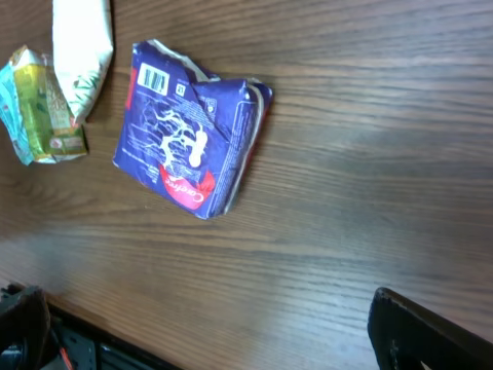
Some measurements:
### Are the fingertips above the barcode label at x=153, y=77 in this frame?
no

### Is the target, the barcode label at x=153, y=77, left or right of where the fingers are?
left

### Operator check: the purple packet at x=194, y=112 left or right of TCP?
left

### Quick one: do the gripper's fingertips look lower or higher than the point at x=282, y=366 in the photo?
higher

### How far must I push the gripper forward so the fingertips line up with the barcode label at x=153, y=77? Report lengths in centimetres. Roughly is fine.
23

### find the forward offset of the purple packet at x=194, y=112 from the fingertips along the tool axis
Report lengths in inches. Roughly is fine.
8

